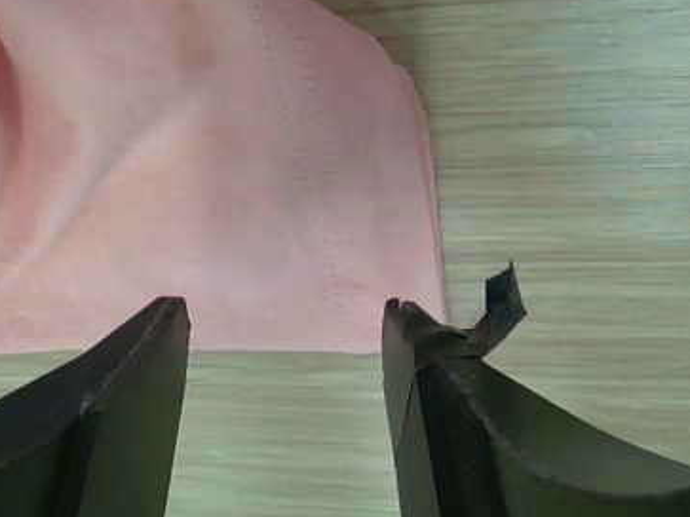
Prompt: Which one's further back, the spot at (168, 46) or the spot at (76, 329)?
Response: the spot at (76, 329)

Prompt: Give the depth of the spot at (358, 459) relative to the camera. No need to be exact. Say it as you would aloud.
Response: twenty-two centimetres

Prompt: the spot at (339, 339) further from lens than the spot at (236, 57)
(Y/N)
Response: Y

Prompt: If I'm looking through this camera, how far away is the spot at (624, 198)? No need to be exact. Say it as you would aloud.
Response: seventeen centimetres

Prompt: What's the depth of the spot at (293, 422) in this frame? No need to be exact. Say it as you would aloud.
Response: twenty-two centimetres

